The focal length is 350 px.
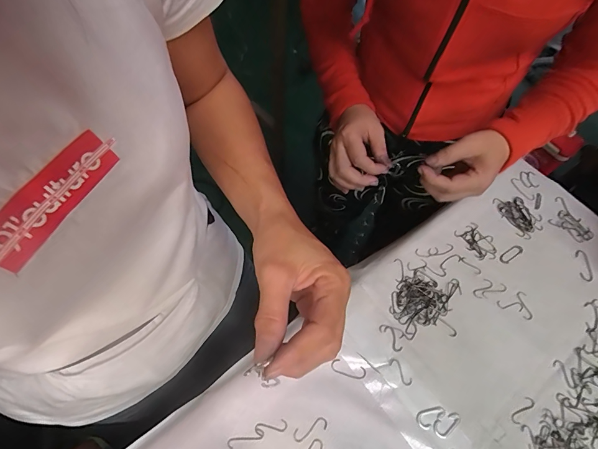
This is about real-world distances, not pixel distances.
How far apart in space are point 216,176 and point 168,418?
290 millimetres

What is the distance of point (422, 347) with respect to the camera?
0.452 metres

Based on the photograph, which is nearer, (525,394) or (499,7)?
(499,7)

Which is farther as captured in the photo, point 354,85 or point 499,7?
point 354,85

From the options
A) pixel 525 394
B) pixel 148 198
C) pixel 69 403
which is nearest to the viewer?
pixel 148 198

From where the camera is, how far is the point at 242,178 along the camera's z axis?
302mm

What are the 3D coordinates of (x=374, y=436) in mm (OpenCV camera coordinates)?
(88, 246, 403)

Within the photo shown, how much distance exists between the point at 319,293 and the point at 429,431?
0.303m

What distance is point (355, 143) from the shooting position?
433 mm

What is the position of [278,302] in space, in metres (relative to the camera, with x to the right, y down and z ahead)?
(-0.013, 0.050, 0.221)

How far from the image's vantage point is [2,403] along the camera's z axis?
33.8 cm

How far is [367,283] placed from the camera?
0.488 m

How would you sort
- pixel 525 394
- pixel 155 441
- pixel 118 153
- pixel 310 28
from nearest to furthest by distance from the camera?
1. pixel 118 153
2. pixel 155 441
3. pixel 525 394
4. pixel 310 28

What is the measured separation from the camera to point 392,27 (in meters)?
0.446

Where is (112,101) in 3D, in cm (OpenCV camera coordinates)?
(-10.1, -6.7, 18.8)

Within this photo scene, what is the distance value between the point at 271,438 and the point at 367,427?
113 millimetres

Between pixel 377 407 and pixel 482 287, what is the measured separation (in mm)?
224

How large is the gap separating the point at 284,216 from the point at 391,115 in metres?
0.333

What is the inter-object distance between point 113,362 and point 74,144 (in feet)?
0.792

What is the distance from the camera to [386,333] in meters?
0.460

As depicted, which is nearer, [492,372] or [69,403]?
[69,403]

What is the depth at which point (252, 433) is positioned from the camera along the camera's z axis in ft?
1.307

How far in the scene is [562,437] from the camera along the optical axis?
41.1cm
